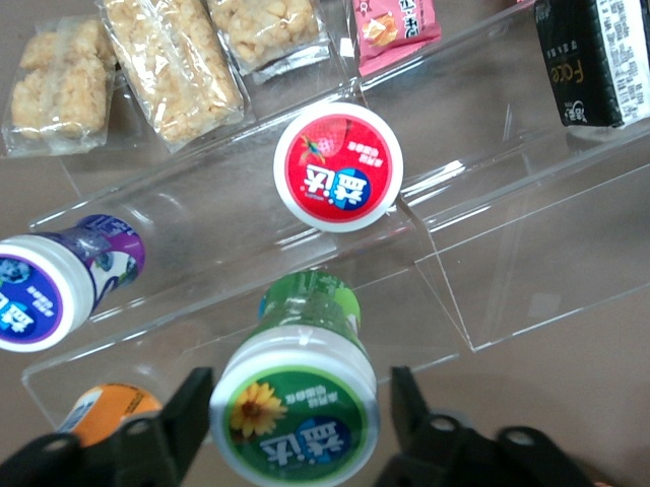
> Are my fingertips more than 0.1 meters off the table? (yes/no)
Yes.
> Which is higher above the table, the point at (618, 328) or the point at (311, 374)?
The point at (311, 374).
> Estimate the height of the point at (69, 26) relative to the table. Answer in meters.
0.029 meters.
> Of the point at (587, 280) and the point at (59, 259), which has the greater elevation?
The point at (59, 259).
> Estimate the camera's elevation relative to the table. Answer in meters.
0.337 meters.
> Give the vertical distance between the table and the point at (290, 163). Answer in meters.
0.170 meters.
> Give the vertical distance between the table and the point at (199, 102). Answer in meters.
0.051 meters.
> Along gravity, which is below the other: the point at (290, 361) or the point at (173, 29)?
The point at (173, 29).
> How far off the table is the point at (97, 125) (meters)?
0.055 meters.
